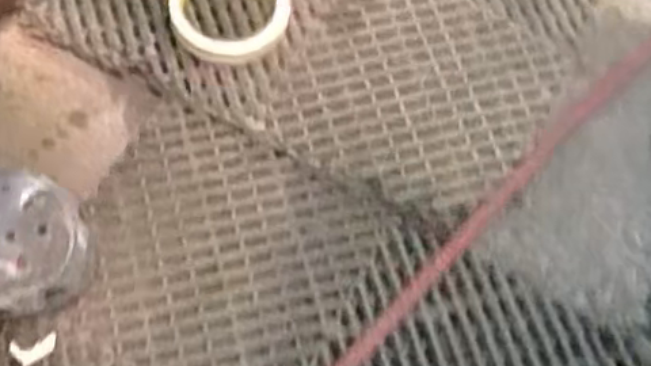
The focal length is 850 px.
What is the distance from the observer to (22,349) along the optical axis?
0.57m

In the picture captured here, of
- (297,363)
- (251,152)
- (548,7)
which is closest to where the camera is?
(297,363)

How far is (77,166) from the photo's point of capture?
25.26 inches

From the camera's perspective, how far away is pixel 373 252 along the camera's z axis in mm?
633

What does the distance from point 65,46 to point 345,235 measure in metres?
0.27

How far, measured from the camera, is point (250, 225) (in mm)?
630

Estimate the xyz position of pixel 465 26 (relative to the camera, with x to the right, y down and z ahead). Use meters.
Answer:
(0.114, -0.129, 0.704)

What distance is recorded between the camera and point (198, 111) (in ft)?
2.14

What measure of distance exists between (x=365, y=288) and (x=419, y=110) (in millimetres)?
147

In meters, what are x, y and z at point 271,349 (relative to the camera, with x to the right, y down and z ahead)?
(-0.038, 0.114, 0.594)

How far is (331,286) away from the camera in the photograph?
0.62 metres

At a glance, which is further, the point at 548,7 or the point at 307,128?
the point at 548,7

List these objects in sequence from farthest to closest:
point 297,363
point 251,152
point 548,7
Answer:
1. point 548,7
2. point 251,152
3. point 297,363

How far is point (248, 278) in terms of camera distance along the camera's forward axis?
2.011ft

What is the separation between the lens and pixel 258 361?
1.933ft

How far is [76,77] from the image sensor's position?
665 millimetres

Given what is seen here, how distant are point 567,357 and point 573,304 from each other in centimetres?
4.3

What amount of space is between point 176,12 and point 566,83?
0.32 metres

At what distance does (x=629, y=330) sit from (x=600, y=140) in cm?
15.3

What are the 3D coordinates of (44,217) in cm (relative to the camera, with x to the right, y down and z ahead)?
(-19.0, 2.4, 55.9)

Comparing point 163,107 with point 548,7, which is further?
point 548,7
